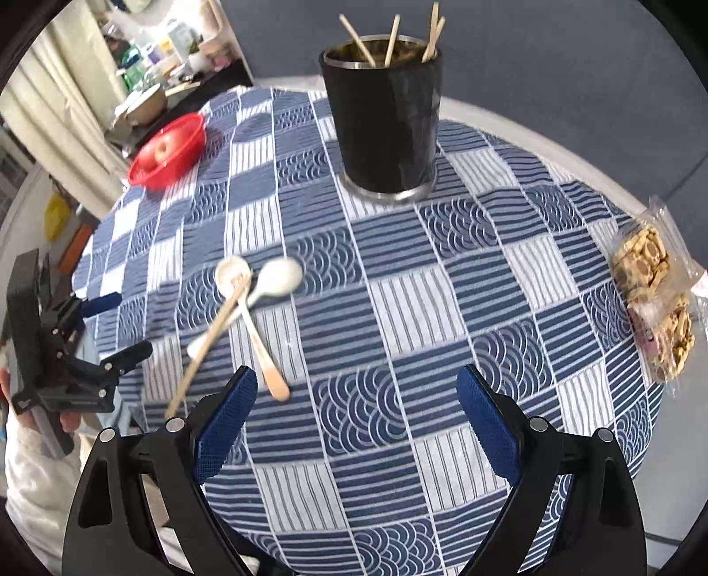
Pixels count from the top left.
### is the spot at (200, 102) further away than 40 inches from cam
no

### In this picture, how far from the camera is the spot at (358, 151)?
9.3 inches

### Would you say the spot at (393, 408) lies more than 3.9 inches from where the camera is?
yes

### Any idea how far the spot at (358, 151) is from the spot at (522, 231)?
7.7 inches

### Any idea how far the spot at (330, 455) is from the spot at (256, 343)?
4.8 inches

### Calculate the distance from the spot at (561, 143) to the spot at (393, 408).
17.6 inches

